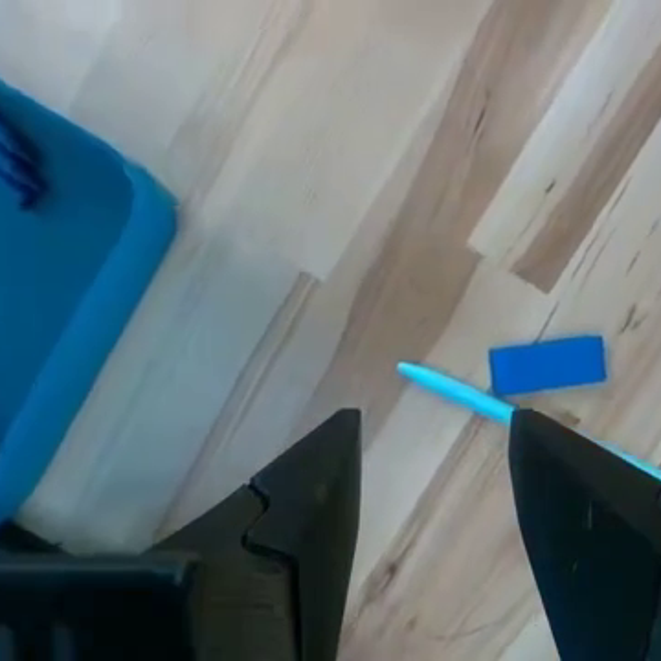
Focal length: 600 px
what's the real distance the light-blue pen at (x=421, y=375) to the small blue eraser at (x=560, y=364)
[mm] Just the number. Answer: 63
